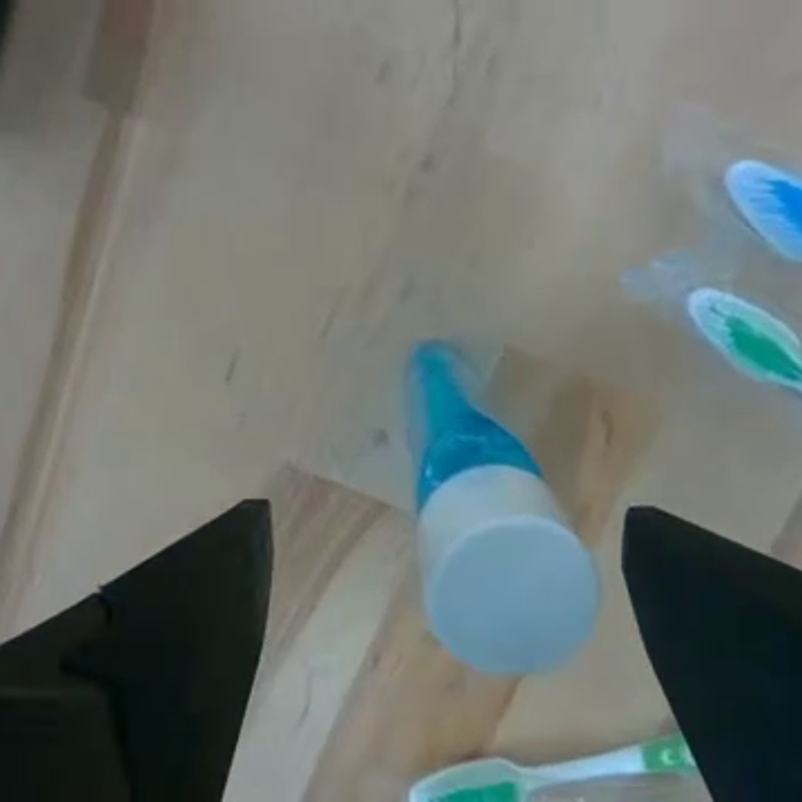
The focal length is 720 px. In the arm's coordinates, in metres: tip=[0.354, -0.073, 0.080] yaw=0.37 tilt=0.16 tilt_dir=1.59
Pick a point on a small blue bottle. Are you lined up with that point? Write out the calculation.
Small blue bottle: pixel (480, 531)
Where the gripper would land: (451, 532)
Gap right in the image: about 0.002 m
Gap up in the image: about 0.007 m
Image right, in the arm's axes = (cos(yaw), sin(yaw)) = (cos(0.37), sin(0.37)) = (0.932, 0.362)
Image up, in the arm's axes = (-sin(yaw), cos(yaw)) = (-0.362, 0.932)
Move = gap right * image right + gap up * image up = 0.002 * (0.932, 0.362) + 0.007 * (-0.362, 0.932) = (-0.001, 0.007) m
Target = tip + move = (0.354, -0.073) + (-0.001, 0.007) = (0.353, -0.066) m
Length of the move = sqrt((-0.001)^2 + 0.007^2) = 0.007 m
Lined up (within 0.02 m)? 0.007 < 0.02, so yes
